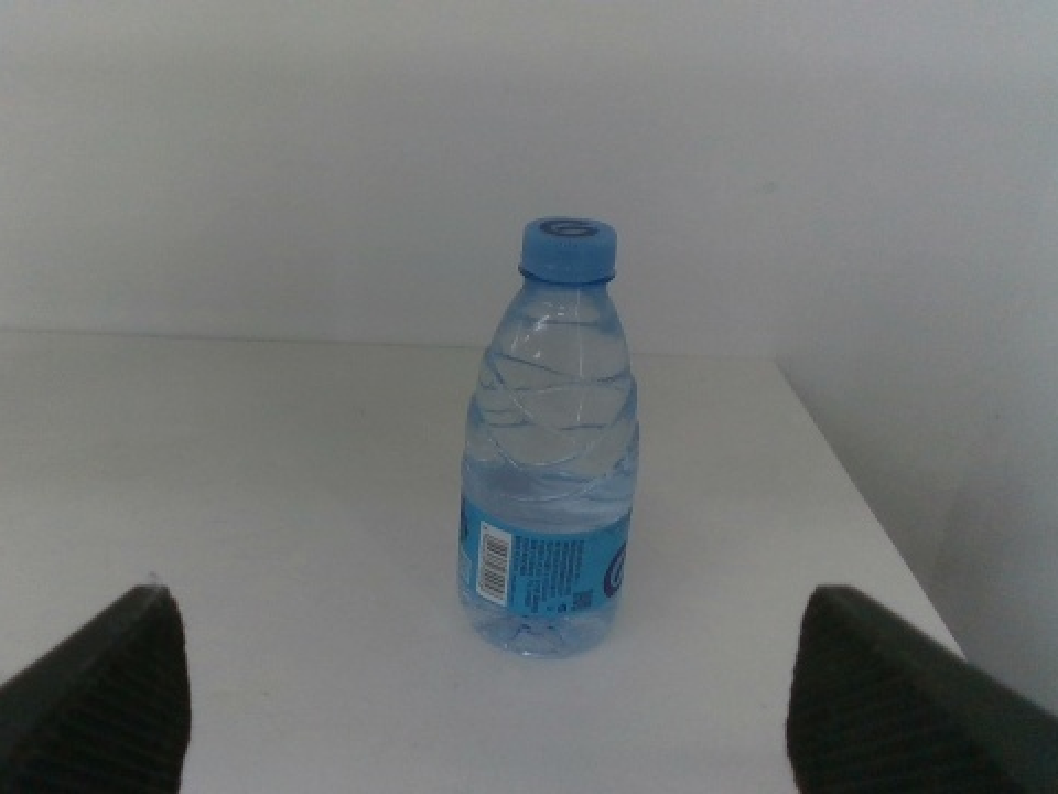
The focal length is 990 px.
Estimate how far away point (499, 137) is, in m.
0.577
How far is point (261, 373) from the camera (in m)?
0.604
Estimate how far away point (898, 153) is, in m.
0.574
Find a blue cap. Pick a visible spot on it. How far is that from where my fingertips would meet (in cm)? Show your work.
Where the fingertips would meet: at (486, 671), depth ~ 11.9 cm
Blue cap: at (567, 243), depth ~ 32.6 cm
Forward = object depth - fingertip depth = 32.6 - 11.9 = 20.7 cm
Right of the fingertips ~ 3.9 cm
Down from the fingertips ~ -8.4 cm
Total distance = sqrt(forward**2 + right**2 + down**2) = sqrt(20.7**2 + 3.9**2 + (-8.4)**2) = 22.7 cm
